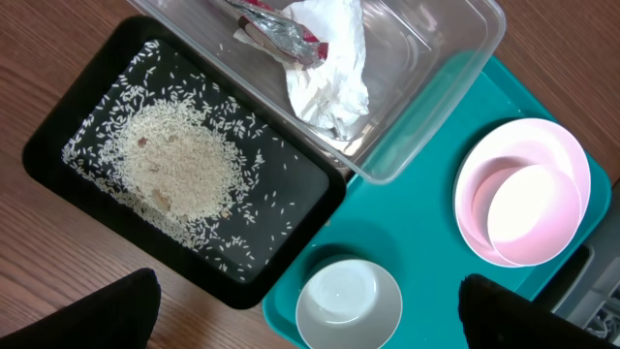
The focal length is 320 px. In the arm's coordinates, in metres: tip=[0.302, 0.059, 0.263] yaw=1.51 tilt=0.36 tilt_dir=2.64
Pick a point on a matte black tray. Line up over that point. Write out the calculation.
Matte black tray: at (294, 179)
Where the gripper would land: (272, 174)
Error right in the image: about 0.024 m
Error up in the image: about -0.007 m
Image right, in the arm's axes = (cos(yaw), sin(yaw)) = (cos(1.51), sin(1.51)) = (0.061, 0.998)
Image up, in the arm's axes = (-sin(yaw), cos(yaw)) = (-0.998, 0.061)
Move = error right * image right + error up * image up = 0.024 * (0.061, 0.998) + (-0.007) * (-0.998, 0.061) = (0.008, 0.024) m
New position = tip + move = (0.302, 0.059) + (0.008, 0.024) = (0.310, 0.083) m
Length of the move = sqrt(0.008^2 + 0.024^2) = 0.025 m
Lined up already (within 0.02 m)? 0.025 >= 0.02, so no
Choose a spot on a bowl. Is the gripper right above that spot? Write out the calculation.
Bowl: at (350, 301)
Where the gripper would land: (272, 174)
Error right in the image: about 0.095 m
Error up in the image: about -0.160 m
Image right, in the arm's axes = (cos(yaw), sin(yaw)) = (cos(1.51), sin(1.51)) = (0.061, 0.998)
Image up, in the arm's axes = (-sin(yaw), cos(yaw)) = (-0.998, 0.061)
Move = error right * image right + error up * image up = 0.095 * (0.061, 0.998) + (-0.160) * (-0.998, 0.061) = (0.165, 0.085) m
New position = tip + move = (0.302, 0.059) + (0.165, 0.085) = (0.467, 0.144) m
Length of the move = sqrt(0.165^2 + 0.085^2) = 0.186 m
Lined up (within 0.02 m)? 0.186 >= 0.02, so no
